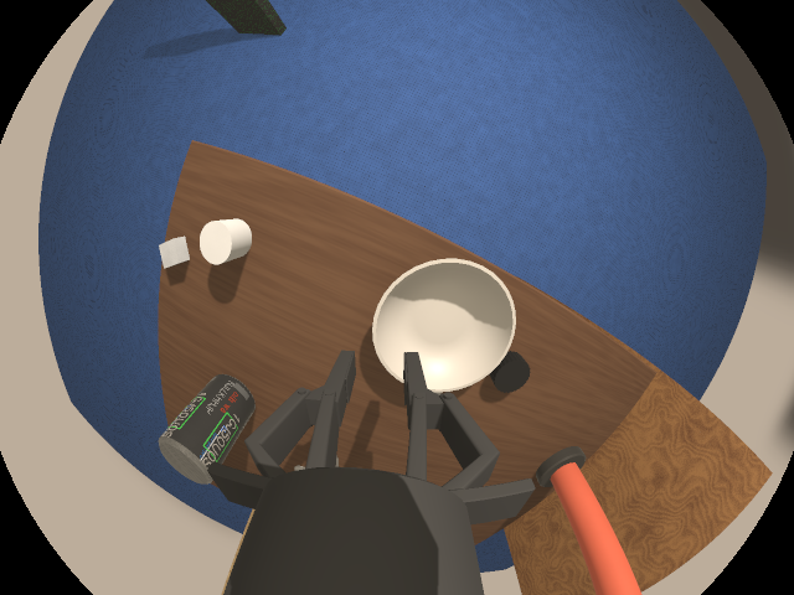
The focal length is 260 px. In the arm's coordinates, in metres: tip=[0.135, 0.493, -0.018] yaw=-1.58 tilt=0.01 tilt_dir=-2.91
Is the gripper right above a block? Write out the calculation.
Block: pixel (174, 252)
Going straight down, the gripper lands at: (382, 338)
Error right in the image ≈ -0.215 m
Error up in the image ≈ 0.080 m
Image right, in the arm's axes = (cos(yaw), sin(yaw)) = (cos(-1.58), sin(-1.58)) = (-0.009, -1.000)
Image up, in the arm's axes = (-sin(yaw), cos(yaw)) = (1.000, -0.009)
Move = error right × image right + error up × image up = -0.215 × (-0.009, -1.000) + 0.080 × (1.000, -0.009) = (0.082, 0.214) m
Target = tip + move = (0.135, 0.493) + (0.082, 0.214) = (0.217, 0.707) m
Distance to move = √(0.082² + 0.214²) = 0.229 m
Lined up (within 0.02 m)? 0.229 ≥ 0.02, so no
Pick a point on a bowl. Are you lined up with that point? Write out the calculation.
Bowl: pixel (446, 322)
Going straight down, the gripper lands at: (382, 338)
Error right in the image ≈ 0.057 m
Error up in the image ≈ 0.007 m
Image right, in the arm's axes = (cos(yaw), sin(yaw)) = (cos(-1.58), sin(-1.58)) = (-0.009, -1.000)
Image up, in the arm's axes = (-sin(yaw), cos(yaw)) = (1.000, -0.009)
Move = error right × image right + error up × image up = 0.057 × (-0.009, -1.000) + 0.007 × (1.000, -0.009) = (0.006, -0.057) m
Target = tip + move = (0.135, 0.493) + (0.006, -0.057) = (0.141, 0.436) m
Distance to move = √(0.006² + (-0.057)²) = 0.057 m
Lined up (within 0.02 m)? 0.057 ≥ 0.02, so no
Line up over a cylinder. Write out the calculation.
Cylinder: pixel (225, 241)
Going straight down, the gripper lands at: (382, 338)
Error right in the image ≈ -0.130 m
Error up in the image ≈ 0.087 m
Image right, in the arm's axes = (cos(yaw), sin(yaw)) = (cos(-1.58), sin(-1.58)) = (-0.009, -1.000)
Image up, in the arm's axes = (-sin(yaw), cos(yaw)) = (1.000, -0.009)
Move = error right × image right + error up × image up = -0.130 × (-0.009, -1.000) + 0.087 × (1.000, -0.009) = (0.088, 0.129) m
Target = tip + move = (0.135, 0.493) + (0.088, 0.129) = (0.223, 0.622) m
Distance to move = √(0.088² + 0.129²) = 0.156 m
Already lined up (within 0.02 m)? 0.156 ≥ 0.02, so no
